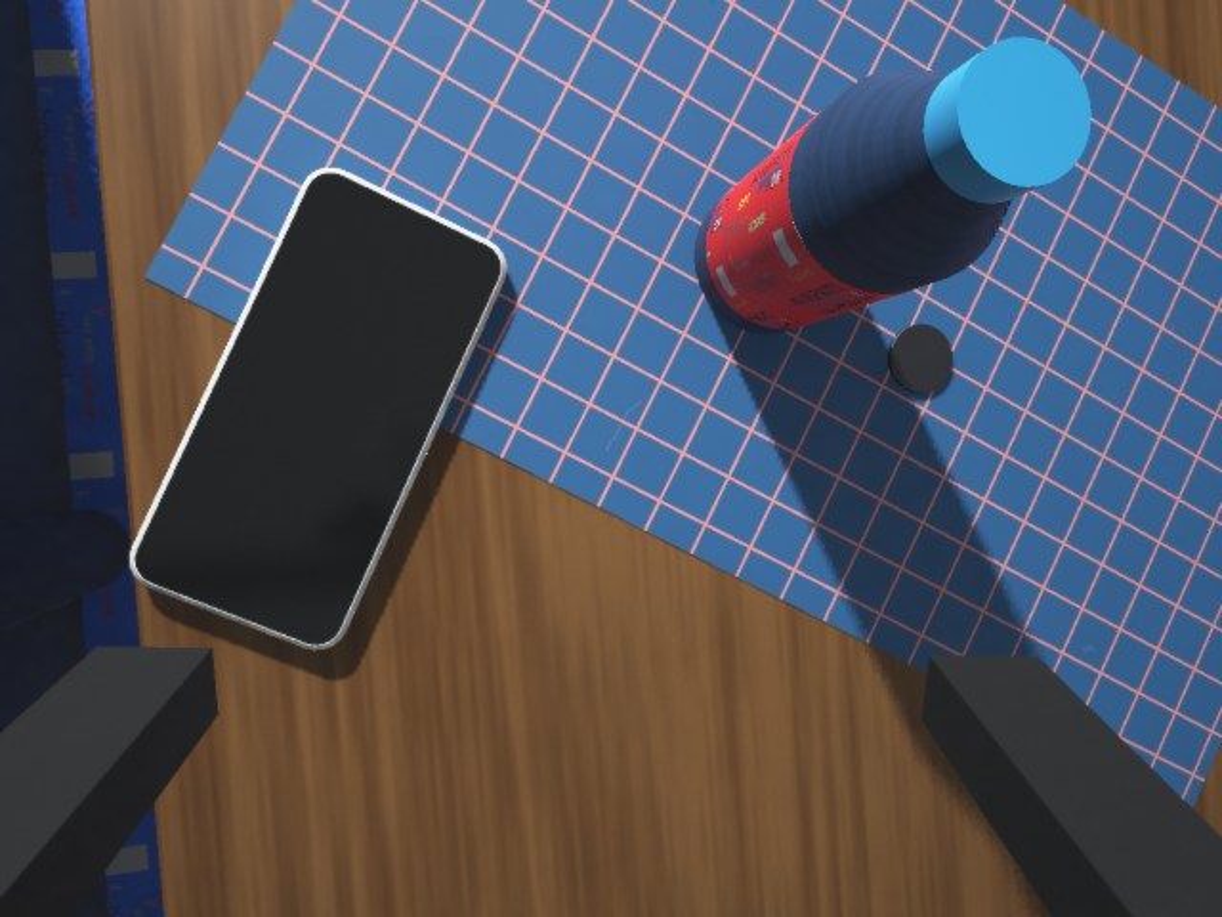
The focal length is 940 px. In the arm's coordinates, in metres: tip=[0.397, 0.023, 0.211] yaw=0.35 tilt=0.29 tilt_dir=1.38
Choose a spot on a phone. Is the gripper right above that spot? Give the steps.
Phone: at (319, 411)
Spot straight below the gripper: (485, 536)
Offset right in the image ≈ -0.054 m
Offset up in the image ≈ 0.041 m
Image right, in the arm's axes = (cos(yaw), sin(yaw)) = (cos(0.35), sin(0.35)) = (0.939, 0.343)
Image up, in the arm's axes = (-sin(yaw), cos(yaw)) = (-0.343, 0.939)
Move = offset right · image right + offset up · image up = -0.054 · (0.939, 0.343) + 0.041 · (-0.343, 0.939) = (-0.065, 0.020) m
Goal = tip + move = (0.397, 0.023) + (-0.065, 0.020) = (0.332, 0.043) m
Length of the move = √((-0.065)² + 0.020²) = 0.068 m
Lined up (within 0.02 m)? 0.068 ≥ 0.02, so no
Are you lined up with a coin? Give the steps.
Coin: at (921, 358)
Spot straight below the gripper: (485, 536)
Offset right in the image ≈ 0.158 m
Offset up in the image ≈ 0.067 m
Image right, in the arm's axes = (cos(yaw), sin(yaw)) = (cos(0.35), sin(0.35)) = (0.939, 0.343)
Image up, in the arm's axes = (-sin(yaw), cos(yaw)) = (-0.343, 0.939)
Move = offset right · image right + offset up · image up = 0.158 · (0.939, 0.343) + 0.067 · (-0.343, 0.939) = (0.125, 0.117) m
Goal = tip + move = (0.397, 0.023) + (0.125, 0.117) = (0.522, 0.140) m
Length of the move = √(0.125² + 0.117²) = 0.171 m
Lined up (within 0.02 m)? 0.171 ≥ 0.02, so no
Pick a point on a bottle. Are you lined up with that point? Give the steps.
Bottle: at (890, 186)
Spot straight below the gripper: (485, 536)
Offset right in the image ≈ 0.082 m
Offset up in the image ≈ 0.091 m
Image right, in the arm's axes = (cos(yaw), sin(yaw)) = (cos(0.35), sin(0.35)) = (0.939, 0.343)
Image up, in the arm's axes = (-sin(yaw), cos(yaw)) = (-0.343, 0.939)
Move = offset right · image right + offset up · image up = 0.082 · (0.939, 0.343) + 0.091 · (-0.343, 0.939) = (0.046, 0.114) m
Goal = tip + move = (0.397, 0.023) + (0.046, 0.114) = (0.443, 0.137) m
Length of the move = √(0.046² + 0.114²) = 0.123 m
Lined up (within 0.02 m)? 0.123 ≥ 0.02, so no
